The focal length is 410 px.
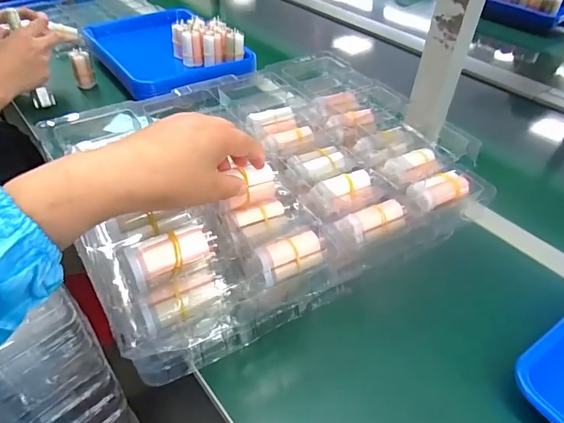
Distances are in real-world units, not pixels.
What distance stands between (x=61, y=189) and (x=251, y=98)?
1.151ft

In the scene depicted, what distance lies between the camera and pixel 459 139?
1.525ft

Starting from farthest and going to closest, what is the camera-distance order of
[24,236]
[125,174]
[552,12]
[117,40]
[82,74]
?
[552,12], [117,40], [82,74], [125,174], [24,236]

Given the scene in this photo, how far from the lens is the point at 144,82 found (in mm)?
716

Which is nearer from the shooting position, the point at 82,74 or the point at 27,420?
the point at 27,420

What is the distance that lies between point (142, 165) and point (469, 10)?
0.401m

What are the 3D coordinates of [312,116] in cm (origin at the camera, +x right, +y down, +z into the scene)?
(4.1, -13.0, 56.3)

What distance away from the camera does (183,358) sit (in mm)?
382

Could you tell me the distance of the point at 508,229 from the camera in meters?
0.560

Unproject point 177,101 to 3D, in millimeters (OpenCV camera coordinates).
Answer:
(-132, -139, 518)

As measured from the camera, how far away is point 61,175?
0.256m

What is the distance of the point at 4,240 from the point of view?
9.28 inches

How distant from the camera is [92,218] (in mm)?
272

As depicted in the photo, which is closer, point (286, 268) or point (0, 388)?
point (286, 268)

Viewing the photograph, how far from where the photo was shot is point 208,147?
0.304m

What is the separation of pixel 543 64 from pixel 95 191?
6.784ft

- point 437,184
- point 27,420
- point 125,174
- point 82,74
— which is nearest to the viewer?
point 125,174

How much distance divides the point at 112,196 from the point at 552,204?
172.1cm

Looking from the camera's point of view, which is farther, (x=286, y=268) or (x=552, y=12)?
(x=552, y=12)

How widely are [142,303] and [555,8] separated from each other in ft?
4.430

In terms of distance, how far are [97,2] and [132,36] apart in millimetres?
343

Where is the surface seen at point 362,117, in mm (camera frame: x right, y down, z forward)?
(106, -123, 537)

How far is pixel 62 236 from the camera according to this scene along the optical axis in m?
0.267
